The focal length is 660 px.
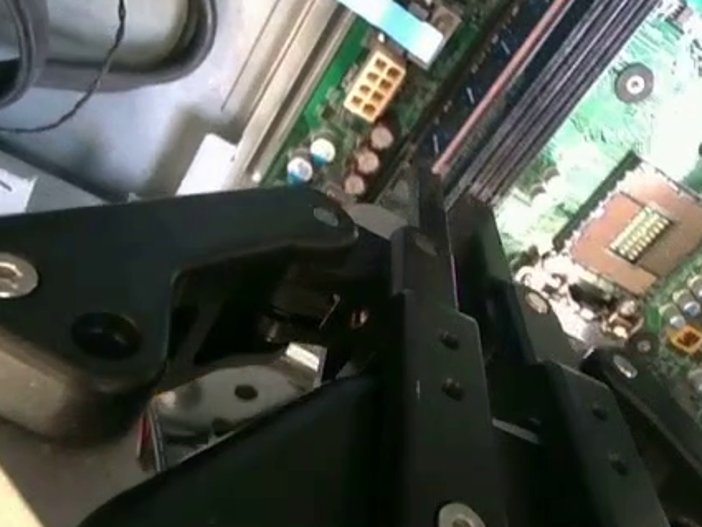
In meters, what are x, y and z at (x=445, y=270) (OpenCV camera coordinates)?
(0.017, 0.001, 0.115)

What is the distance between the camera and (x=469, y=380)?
8.5 cm

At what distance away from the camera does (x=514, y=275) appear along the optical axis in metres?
0.223

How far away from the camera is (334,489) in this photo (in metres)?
0.071

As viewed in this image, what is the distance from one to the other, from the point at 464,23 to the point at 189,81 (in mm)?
91

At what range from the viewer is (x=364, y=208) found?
12.6 centimetres

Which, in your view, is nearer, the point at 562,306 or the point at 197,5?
the point at 197,5

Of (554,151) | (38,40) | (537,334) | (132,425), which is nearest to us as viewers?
(132,425)

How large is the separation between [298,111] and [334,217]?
0.096 m

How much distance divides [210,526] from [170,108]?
0.178 meters

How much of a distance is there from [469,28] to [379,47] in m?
0.026

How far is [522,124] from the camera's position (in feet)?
0.624

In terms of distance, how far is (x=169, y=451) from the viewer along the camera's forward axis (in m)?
0.295

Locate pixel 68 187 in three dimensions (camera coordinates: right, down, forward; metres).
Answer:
(-0.092, -0.025, 0.223)

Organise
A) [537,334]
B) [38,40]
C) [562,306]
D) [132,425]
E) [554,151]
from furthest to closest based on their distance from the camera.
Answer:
[562,306], [554,151], [38,40], [537,334], [132,425]

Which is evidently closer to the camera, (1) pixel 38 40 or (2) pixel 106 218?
(2) pixel 106 218

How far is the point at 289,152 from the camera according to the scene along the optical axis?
20.6 cm

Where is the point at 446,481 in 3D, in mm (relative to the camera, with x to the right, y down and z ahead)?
(10, 22, 68)

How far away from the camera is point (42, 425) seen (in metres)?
0.069

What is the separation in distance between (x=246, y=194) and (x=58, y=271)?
3.7cm

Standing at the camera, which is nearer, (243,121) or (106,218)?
(106,218)

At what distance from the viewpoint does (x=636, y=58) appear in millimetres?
182

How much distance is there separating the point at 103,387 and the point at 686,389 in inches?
9.82
